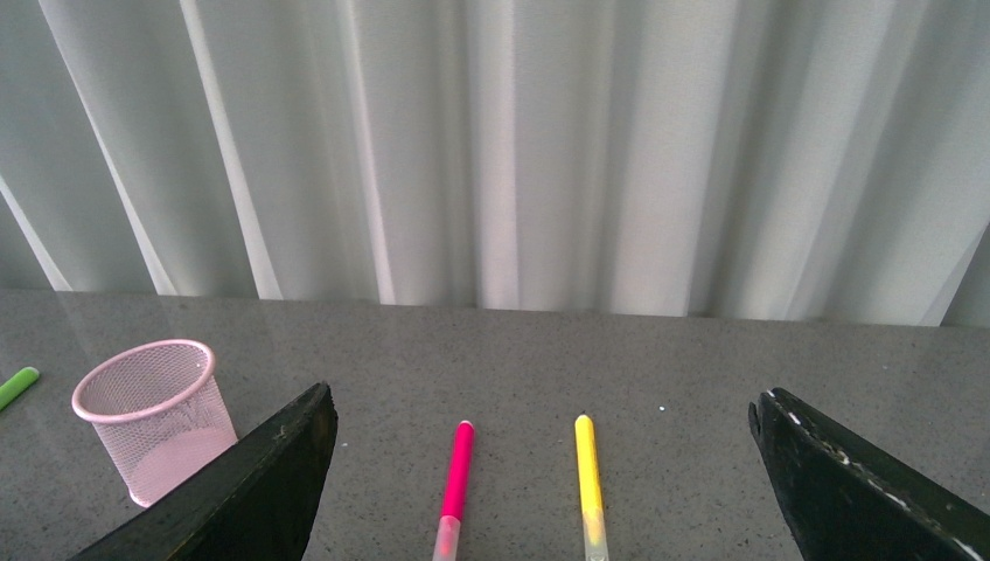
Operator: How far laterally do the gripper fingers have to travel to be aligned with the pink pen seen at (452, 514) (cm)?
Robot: Left 3.8 cm
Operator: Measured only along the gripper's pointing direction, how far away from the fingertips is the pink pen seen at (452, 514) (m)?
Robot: 0.139 m
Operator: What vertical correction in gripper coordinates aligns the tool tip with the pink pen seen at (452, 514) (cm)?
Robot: Down 27.1 cm
